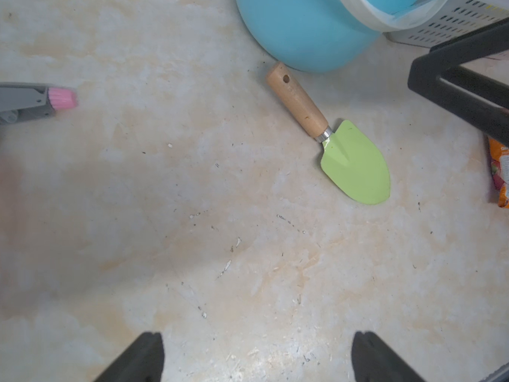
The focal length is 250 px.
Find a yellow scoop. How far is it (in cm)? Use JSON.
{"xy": [353, 163], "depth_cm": 28.2}
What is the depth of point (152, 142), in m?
0.221
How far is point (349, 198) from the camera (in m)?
0.280
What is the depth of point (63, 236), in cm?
18.7
